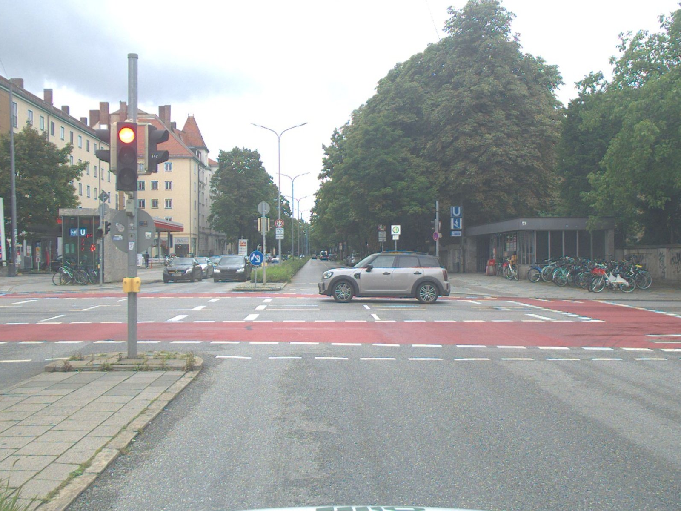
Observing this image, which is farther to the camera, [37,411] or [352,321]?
[352,321]

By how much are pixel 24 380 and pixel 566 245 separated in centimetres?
3720

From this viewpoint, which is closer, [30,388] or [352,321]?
[30,388]

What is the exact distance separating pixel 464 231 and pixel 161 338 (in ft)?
121

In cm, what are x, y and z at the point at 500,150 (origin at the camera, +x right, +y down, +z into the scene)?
(1038, -650, 4471)

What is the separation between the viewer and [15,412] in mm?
6467

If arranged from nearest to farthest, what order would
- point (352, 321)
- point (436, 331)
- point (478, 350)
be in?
1. point (478, 350)
2. point (436, 331)
3. point (352, 321)

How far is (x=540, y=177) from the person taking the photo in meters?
47.8

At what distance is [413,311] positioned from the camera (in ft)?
60.6

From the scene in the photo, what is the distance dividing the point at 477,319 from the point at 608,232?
2180cm

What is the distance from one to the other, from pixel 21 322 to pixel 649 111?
23.5 m

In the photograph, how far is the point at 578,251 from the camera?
3521 centimetres

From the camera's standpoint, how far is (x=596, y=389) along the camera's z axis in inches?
316

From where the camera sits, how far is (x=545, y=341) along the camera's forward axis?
1212 cm

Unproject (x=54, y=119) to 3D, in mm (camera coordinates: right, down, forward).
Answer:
(-31951, -14438, 76477)

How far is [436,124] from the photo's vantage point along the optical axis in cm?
4920

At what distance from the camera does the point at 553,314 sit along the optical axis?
17.8m

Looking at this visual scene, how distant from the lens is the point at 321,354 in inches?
415

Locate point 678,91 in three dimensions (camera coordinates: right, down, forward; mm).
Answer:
(12192, -5646, 24884)

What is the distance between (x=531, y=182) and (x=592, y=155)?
32.5 ft

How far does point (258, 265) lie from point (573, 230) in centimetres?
1663

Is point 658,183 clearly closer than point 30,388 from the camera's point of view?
No

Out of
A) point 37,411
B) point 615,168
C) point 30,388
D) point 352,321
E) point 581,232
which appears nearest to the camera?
point 37,411
